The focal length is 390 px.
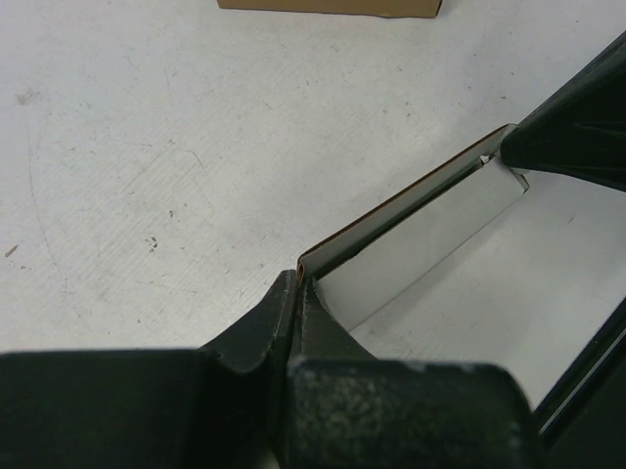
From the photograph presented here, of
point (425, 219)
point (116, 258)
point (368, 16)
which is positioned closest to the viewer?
point (425, 219)

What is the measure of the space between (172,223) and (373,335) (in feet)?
0.540

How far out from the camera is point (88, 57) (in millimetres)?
319

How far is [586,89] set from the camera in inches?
5.30

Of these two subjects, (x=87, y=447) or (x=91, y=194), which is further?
(x=91, y=194)

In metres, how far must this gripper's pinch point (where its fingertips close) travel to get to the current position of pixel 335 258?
0.017

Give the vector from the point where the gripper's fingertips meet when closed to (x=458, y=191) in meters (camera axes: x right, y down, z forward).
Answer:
(0.071, -0.039, 0.023)

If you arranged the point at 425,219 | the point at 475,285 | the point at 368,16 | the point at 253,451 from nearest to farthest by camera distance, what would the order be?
1. the point at 253,451
2. the point at 425,219
3. the point at 475,285
4. the point at 368,16

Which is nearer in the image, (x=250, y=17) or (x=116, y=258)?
(x=116, y=258)

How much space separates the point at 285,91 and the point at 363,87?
0.061 meters

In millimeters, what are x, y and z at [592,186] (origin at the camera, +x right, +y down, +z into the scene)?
(197, -37, 266)

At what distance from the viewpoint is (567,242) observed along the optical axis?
26.0cm

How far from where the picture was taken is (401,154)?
0.281m

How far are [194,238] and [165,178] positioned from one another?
0.177ft

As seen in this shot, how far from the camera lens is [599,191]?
0.265 m

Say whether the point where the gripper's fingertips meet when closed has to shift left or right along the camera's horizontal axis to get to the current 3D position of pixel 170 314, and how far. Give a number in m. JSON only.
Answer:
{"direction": "left", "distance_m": 0.094}

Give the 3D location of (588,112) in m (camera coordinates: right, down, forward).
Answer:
(0.100, -0.046, 0.138)

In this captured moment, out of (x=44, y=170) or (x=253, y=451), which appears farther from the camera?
(x=44, y=170)

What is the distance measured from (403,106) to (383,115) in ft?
0.054

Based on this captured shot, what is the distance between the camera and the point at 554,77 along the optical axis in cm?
28.4

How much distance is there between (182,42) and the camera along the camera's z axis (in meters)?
0.315

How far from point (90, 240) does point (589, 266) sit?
0.354 m

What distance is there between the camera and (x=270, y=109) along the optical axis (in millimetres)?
296

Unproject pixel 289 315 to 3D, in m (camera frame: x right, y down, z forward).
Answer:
(-0.006, 0.020, 0.101)

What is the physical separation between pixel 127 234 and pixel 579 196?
325mm

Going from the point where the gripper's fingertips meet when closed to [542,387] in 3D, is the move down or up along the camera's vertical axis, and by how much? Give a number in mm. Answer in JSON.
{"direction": "down", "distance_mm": 78}

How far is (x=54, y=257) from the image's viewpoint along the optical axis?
0.285m
